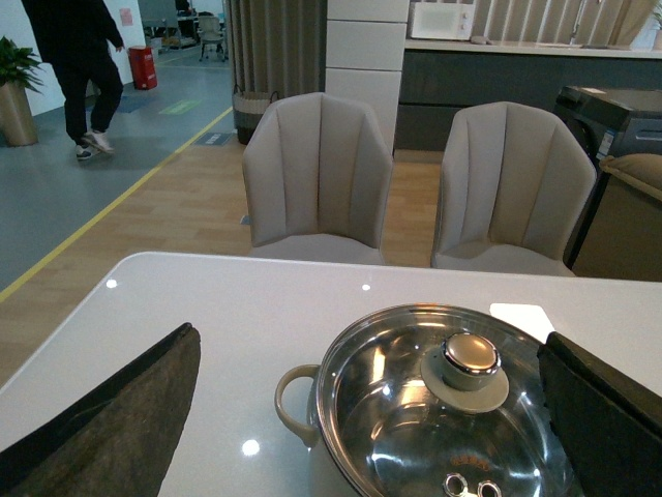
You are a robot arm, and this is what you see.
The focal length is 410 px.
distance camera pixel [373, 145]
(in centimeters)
About 131.8 centimeters.

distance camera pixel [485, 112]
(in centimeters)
About 133.6 centimeters.

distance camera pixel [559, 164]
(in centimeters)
About 132.4 centimeters.

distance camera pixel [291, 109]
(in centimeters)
About 136.2 centimeters.

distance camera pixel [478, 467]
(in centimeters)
About 40.0 centimeters.

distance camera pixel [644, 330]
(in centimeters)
About 65.4 centimeters.

